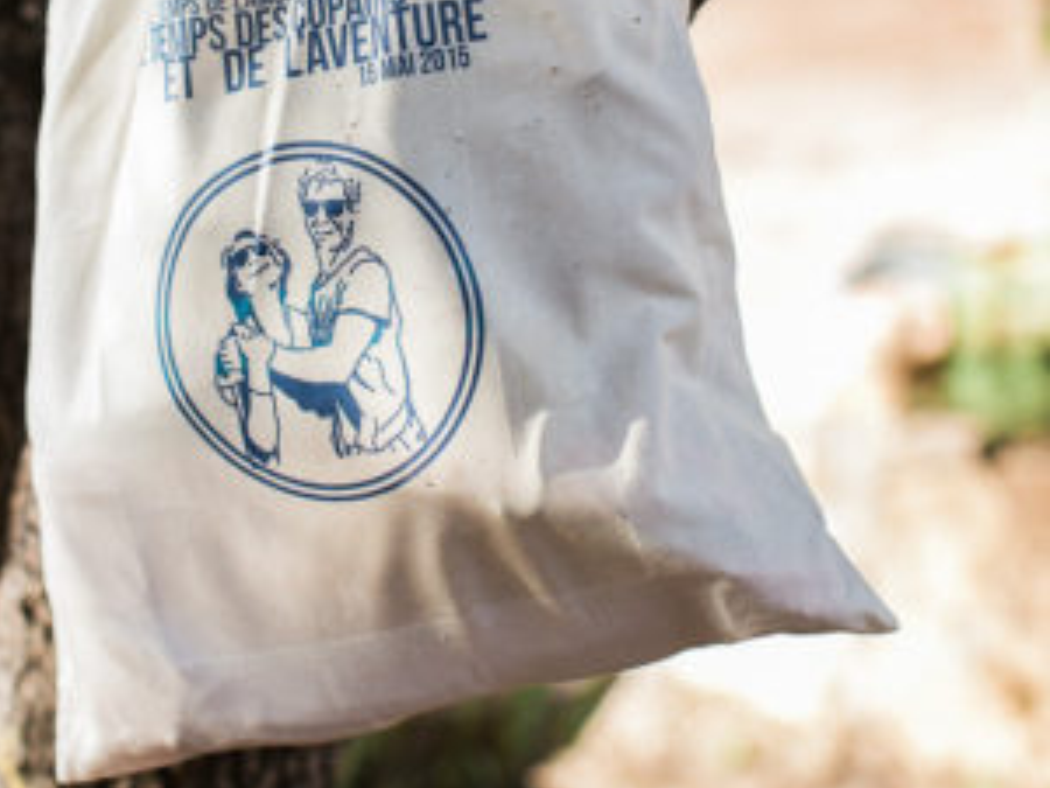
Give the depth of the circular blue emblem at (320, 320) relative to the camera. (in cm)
Maybe 120.0 centimetres.
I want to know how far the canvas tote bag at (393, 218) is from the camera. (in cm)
Close to 119.2 centimetres.
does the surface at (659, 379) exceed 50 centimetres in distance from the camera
yes
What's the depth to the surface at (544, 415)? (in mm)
I'd estimate 1168 millimetres.
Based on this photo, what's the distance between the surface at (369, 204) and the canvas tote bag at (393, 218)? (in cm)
Approximately 1.2 centimetres.
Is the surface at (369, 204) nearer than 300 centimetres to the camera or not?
yes
